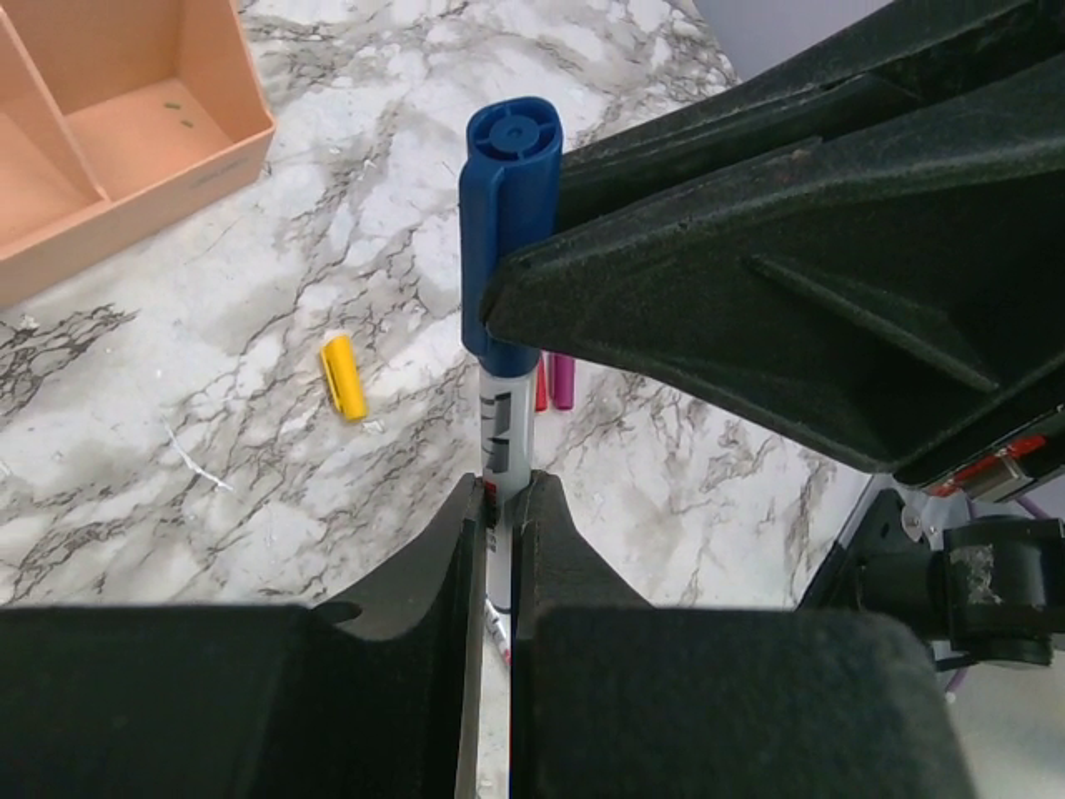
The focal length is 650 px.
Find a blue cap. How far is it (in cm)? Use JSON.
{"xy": [508, 182], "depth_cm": 7.9}
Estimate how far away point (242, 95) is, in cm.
29.6
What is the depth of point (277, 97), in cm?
34.5
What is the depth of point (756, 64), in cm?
61.3
